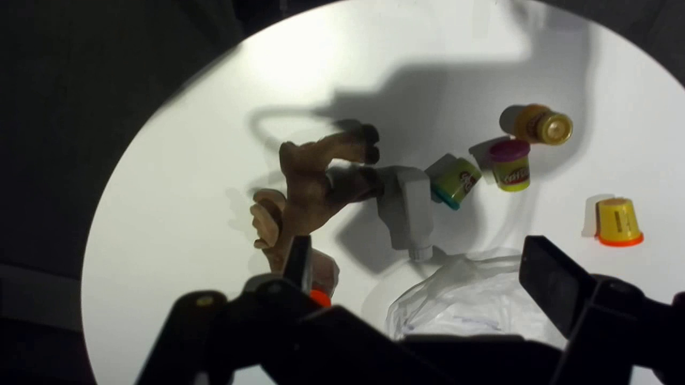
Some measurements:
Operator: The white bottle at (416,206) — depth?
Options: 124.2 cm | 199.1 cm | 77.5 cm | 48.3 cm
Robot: 48.3 cm
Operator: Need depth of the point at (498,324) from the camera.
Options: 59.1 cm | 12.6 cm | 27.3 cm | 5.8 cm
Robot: 59.1 cm
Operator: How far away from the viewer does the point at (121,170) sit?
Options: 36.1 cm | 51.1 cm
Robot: 51.1 cm
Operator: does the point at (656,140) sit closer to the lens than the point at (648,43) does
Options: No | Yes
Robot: Yes
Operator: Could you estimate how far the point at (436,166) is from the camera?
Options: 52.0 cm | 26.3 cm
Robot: 52.0 cm
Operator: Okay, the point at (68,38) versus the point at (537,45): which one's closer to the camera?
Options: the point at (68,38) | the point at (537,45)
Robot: the point at (537,45)
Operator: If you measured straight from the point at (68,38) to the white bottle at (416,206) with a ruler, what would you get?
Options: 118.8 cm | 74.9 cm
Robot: 118.8 cm
